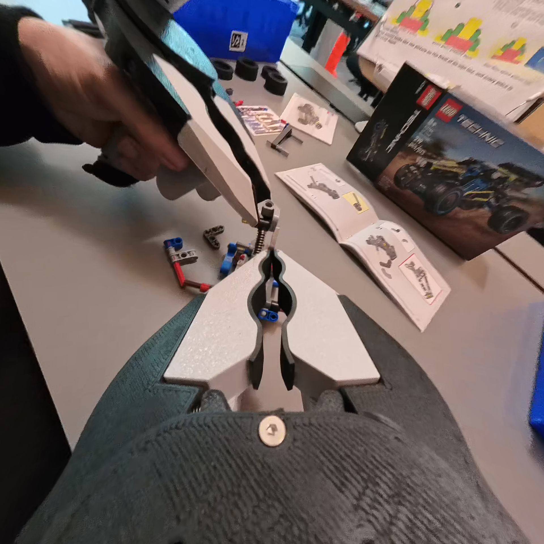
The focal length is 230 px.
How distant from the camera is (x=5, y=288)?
0.157 m

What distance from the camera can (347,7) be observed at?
157.8 centimetres

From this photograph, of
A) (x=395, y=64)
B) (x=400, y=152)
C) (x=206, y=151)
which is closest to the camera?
(x=206, y=151)

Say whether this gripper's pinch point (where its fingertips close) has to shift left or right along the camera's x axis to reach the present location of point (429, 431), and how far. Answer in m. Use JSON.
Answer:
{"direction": "right", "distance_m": 0.037}

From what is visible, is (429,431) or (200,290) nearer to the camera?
(429,431)

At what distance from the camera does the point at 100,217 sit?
0.669ft

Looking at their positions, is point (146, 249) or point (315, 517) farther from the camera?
point (146, 249)

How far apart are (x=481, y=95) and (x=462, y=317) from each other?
329 millimetres

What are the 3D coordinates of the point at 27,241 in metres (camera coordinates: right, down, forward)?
(-0.187, -0.023, 0.174)

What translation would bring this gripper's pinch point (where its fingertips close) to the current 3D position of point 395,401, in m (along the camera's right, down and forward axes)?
(0.032, 0.048, -0.094)

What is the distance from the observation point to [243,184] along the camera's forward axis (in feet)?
0.446

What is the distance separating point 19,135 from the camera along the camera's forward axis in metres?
0.174

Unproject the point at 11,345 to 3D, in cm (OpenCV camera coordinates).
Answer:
(-16.2, 4.6, 14.2)

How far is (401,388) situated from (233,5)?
61.4 centimetres

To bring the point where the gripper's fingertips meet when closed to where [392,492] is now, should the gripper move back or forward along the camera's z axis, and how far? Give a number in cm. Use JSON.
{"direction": "back", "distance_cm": 11.1}

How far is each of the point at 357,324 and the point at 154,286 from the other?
166 millimetres

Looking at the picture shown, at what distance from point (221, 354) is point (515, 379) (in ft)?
1.182

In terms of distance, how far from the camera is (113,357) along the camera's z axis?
154mm

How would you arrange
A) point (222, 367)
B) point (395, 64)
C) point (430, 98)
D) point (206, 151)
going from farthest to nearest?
point (395, 64) > point (430, 98) > point (206, 151) > point (222, 367)

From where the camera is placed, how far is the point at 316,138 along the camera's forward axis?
41.4 cm

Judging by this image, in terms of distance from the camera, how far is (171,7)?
0.514 feet

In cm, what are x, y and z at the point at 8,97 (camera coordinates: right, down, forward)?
(-17.4, -11.5, 15.1)

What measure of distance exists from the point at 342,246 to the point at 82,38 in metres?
0.274

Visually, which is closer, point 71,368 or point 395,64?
point 71,368

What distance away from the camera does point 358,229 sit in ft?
1.021

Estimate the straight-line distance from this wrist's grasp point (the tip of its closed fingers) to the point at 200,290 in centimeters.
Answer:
7.5

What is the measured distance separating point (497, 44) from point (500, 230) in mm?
269
